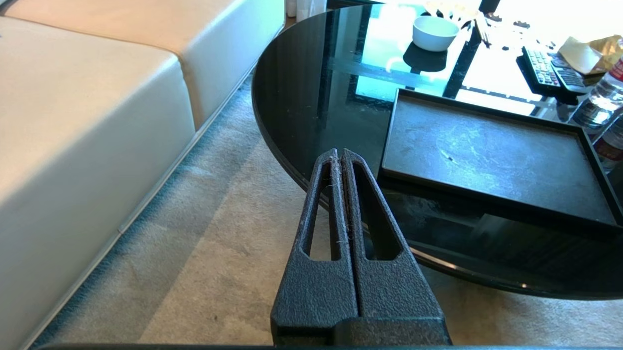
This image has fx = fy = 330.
The point at column 528, row 302 sits 84 cm from the camera.
Between the point at column 68, row 43 and the point at column 124, row 125, the lens is nearest to the point at column 124, row 125.
From the viewpoint of this photo, the point at column 33, row 119 is 58 cm away.
Of the point at column 530, row 197 and the point at column 437, row 136, the shallower in depth is the point at column 530, row 197.
The depth of the point at column 144, row 11 is 94 cm.
A straight line from the point at column 530, row 197 to the point at column 33, row 119 would be 85 cm long.
